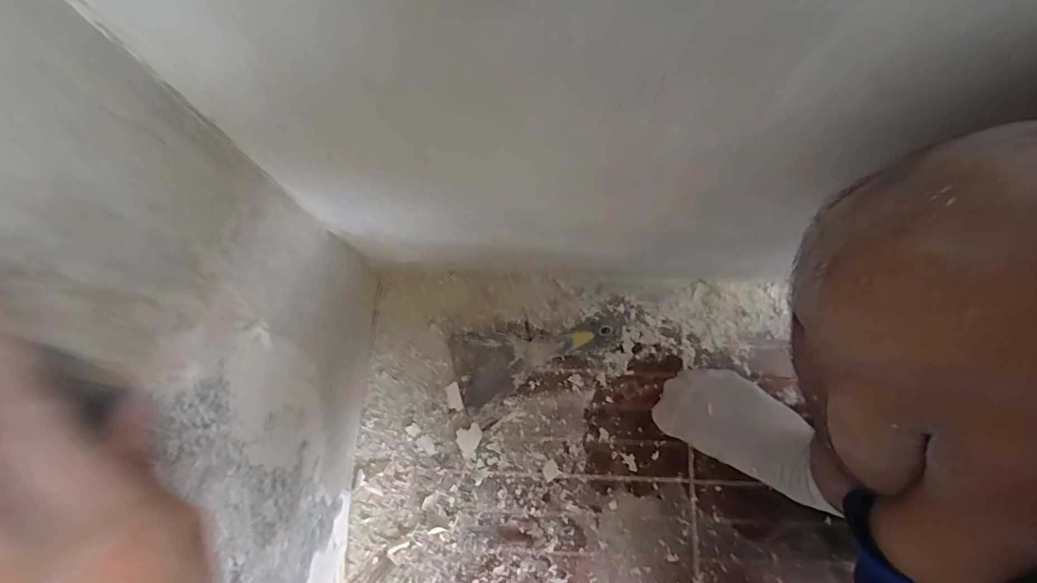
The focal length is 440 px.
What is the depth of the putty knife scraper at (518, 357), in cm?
51.9
